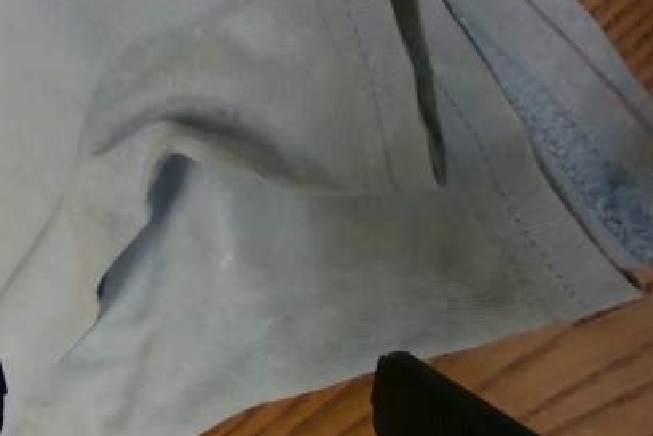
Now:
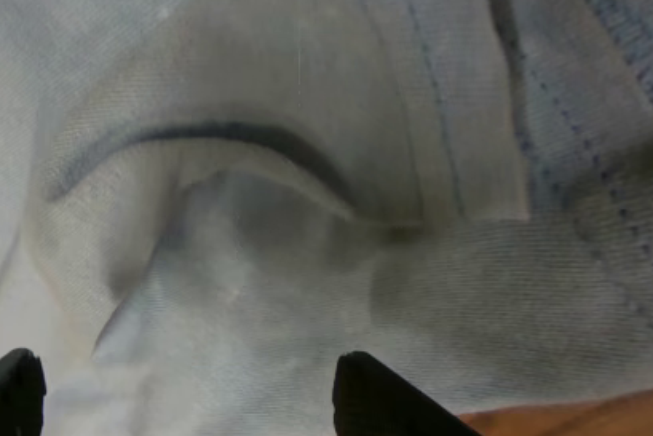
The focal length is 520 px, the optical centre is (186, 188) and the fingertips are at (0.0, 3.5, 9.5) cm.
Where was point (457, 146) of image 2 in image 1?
[385, 127]
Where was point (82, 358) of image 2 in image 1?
[93, 321]
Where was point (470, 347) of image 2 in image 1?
[403, 303]
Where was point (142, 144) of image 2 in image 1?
[167, 122]
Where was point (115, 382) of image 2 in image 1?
[118, 346]
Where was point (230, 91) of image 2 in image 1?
[237, 87]
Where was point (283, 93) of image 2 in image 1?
[273, 91]
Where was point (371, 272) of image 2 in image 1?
[330, 239]
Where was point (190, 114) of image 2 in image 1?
[207, 103]
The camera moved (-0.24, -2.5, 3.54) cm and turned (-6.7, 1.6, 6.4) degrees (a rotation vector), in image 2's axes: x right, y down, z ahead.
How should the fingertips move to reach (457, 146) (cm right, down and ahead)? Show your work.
Match in image 1: (385, 127)
Lens distortion: small
Corrected for the turn = (385, 127) rotated by (6.7, -1.6, -6.4) degrees = (361, 44)
Shift in y = 44 - 146 = -102 px
Pixels from centre = 44 - 188 = -144 px
Depth = (focal length · move down - pixels from centre · move ahead) / shift = (520 · (-2.5) - (-144) · 3.54) / (-102) = (-1300 - (-509.76)) / (-102) = -790.24 / (-102) = 7.7 cm
Right of the camera = (x - centre x) · depth / focal length = (457 - 186) · 7.7 / 520 = 4.0 cm
Down from the camera = (y - centre y) · depth / focal length = (146 - 188) · 7.7 / 520 = -0.6 cm
Offset = (right, down, depth) - fingertips = (4.0, -0.6, 7.7) - (0.0, 3.5, 9.5) = (4.0, -4.1, -1.8) cm
Between the fingers? no
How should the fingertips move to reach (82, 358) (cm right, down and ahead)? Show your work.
Match in image 1: (93, 321)
Lens distortion: small
Corrected for the turn = (93, 321) rotated by (6.7, -1.6, -6.4) degrees = (92, 268)
Shift in y = 268 - 358 = -90 px
Pixels from centre = 268 - 188 = 80 px
Depth = (focal length · move down - pixels from centre · move ahead) / shift = (520 · (-2.5) - 80 · 3.54) / (-90) = (-1300 - 283.2) / (-90) = -1583.2 / (-90) = 17.6 cm
Right of the camera = (x - centre x) · depth / focal length = (82 - 186) · 17.6 / 520 = -3.5 cm
Down from the camera = (y - centre y) · depth / focal length = (358 - 188) · 17.6 / 520 = 5.8 cm
Offset = (right, down, depth) - fingertips = (-3.5, 5.8, 17.6) - (0.0, 3.5, 9.5) = (-3.5, 2.3, 8.1) cm
Between the fingers? no
